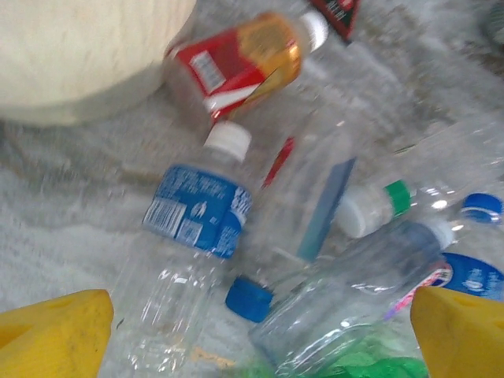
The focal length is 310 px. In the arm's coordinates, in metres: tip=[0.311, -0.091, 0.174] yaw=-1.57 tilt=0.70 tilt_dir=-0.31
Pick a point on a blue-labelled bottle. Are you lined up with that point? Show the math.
Blue-labelled bottle: at (194, 218)
Going straight down, the gripper lands at: (218, 280)
Offset right in the image: about -0.016 m
Offset up in the image: about 0.037 m
Image right, in the arm's axes = (cos(yaw), sin(yaw)) = (cos(-1.57), sin(-1.57)) = (0.001, -1.000)
Image up, in the arm's axes = (-sin(yaw), cos(yaw)) = (1.000, 0.001)
Move = offset right * image right + offset up * image up = -0.016 * (0.001, -1.000) + 0.037 * (1.000, 0.001) = (0.037, 0.016) m
Target = tip + move = (0.311, -0.091) + (0.037, 0.016) = (0.348, -0.075) m
Length of the move = sqrt(0.037^2 + 0.016^2) = 0.040 m
Lined up (within 0.02 m)? 0.040 >= 0.02, so no
